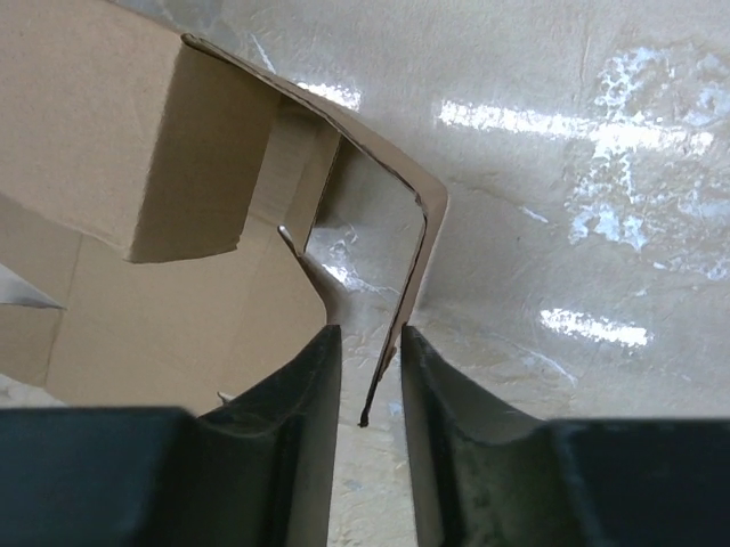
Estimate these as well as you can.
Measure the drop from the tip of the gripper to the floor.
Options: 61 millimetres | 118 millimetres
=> 61 millimetres
